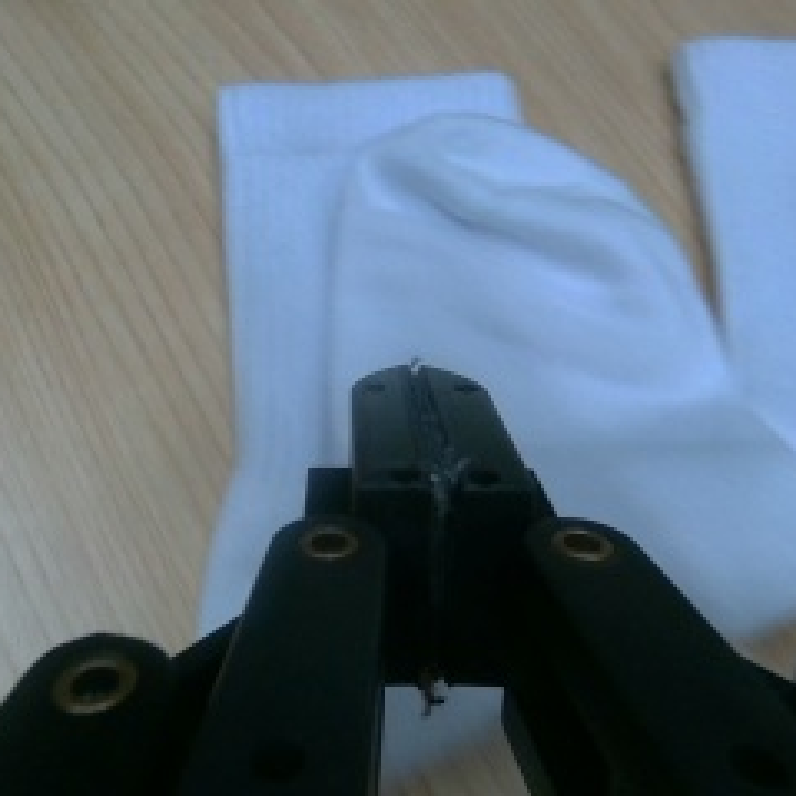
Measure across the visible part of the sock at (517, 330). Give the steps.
True size ≈ 10.2 cm
Endpoints: (336, 246), (793, 458)
Size in pixels = sqrt((793 - 336)^2 + (458 - 246)^2) = 504 px
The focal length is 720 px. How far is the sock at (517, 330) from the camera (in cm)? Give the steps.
Distance from the camera = focal length * true size / size in pixels = 720 * 10.2 / 504 = 14.6 cm
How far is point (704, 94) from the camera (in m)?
0.178
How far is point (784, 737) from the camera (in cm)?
4.9
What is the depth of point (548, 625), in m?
0.067
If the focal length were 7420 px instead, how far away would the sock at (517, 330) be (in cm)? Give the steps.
Distance from the camera = focal length * true size / size in pixels = 7420 * 10.2 / 504 = 150.2 cm
